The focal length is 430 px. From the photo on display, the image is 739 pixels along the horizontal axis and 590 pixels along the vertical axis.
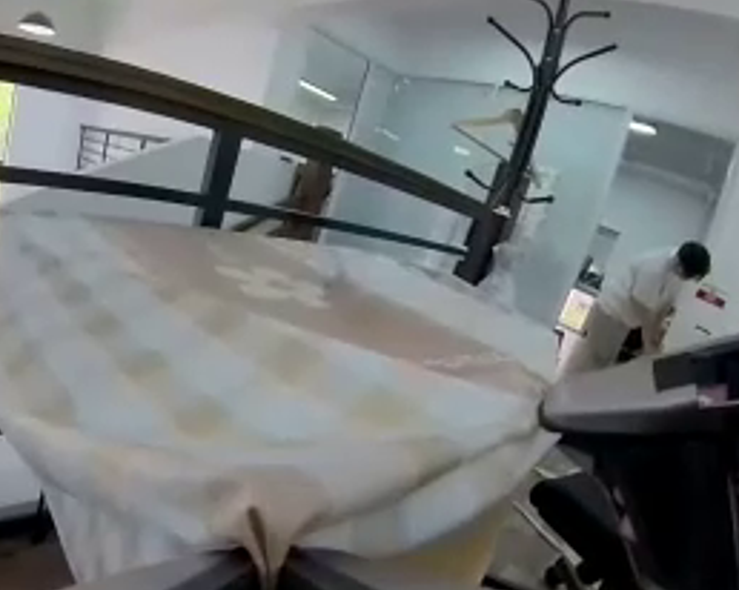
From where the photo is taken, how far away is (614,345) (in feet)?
10.119

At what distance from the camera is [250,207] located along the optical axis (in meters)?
1.017

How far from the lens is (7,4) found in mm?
3757

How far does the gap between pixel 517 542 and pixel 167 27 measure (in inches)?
217.98

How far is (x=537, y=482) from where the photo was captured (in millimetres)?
921

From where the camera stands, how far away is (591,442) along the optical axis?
0.201 m

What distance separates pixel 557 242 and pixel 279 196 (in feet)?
8.298

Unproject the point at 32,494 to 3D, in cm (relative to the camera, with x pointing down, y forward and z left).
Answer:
(43.5, 69.3, 72.0)

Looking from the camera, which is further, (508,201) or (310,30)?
(310,30)

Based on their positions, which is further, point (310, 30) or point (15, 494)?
point (310, 30)

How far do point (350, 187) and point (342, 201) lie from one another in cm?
17.7

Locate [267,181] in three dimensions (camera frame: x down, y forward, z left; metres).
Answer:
(-0.751, 2.746, 0.640)

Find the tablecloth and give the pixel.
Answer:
(210, 376)

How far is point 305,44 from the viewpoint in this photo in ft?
12.149

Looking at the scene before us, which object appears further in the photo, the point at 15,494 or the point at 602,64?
the point at 602,64

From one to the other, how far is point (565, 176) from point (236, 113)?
3.725 m

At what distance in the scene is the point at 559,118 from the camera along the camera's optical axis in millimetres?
3923

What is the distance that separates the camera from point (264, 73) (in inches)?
135.52
